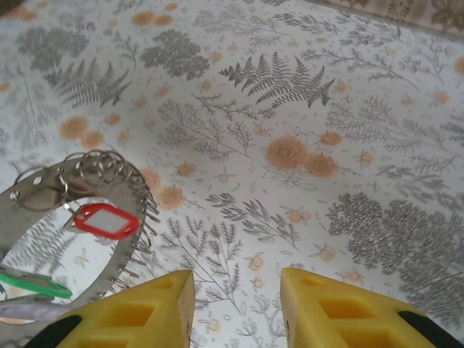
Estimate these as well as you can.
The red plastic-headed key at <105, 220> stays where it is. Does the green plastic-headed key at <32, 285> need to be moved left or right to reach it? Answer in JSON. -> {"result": "right"}
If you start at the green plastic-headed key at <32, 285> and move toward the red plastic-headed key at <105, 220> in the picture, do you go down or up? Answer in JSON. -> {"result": "up"}
